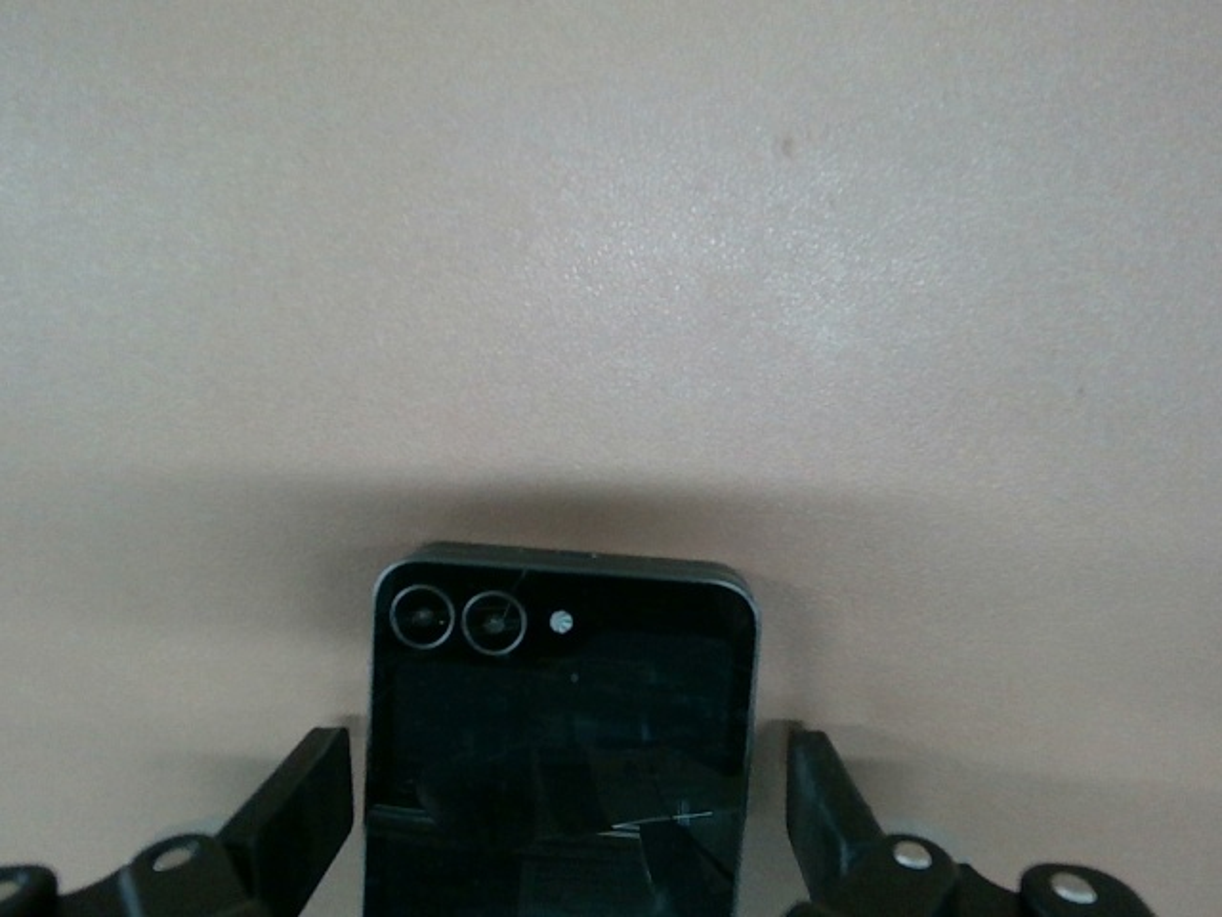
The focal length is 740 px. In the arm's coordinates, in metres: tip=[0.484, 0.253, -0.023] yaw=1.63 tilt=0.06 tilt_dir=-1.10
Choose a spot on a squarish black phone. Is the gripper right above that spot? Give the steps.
Squarish black phone: pixel (554, 738)
Where the gripper would land: (570, 746)
Error right in the image: about 0.000 m
Error up in the image: about 0.015 m
Image right, in the arm's axes = (cos(yaw), sin(yaw)) = (cos(1.63), sin(1.63)) = (-0.059, 0.998)
Image up, in the arm's axes = (-sin(yaw), cos(yaw)) = (-0.998, -0.059)
Move = error right * image right + error up * image up = 0.000 * (-0.059, 0.998) + 0.015 * (-0.998, -0.059) = (-0.015, -0.001) m
New position = tip + move = (0.484, 0.253) + (-0.015, -0.001) = (0.469, 0.252) m
Length of the move = sqrt((-0.015)^2 + (-0.001)^2) = 0.015 m
Lined up (within 0.02 m)? 0.015 < 0.02, so yes
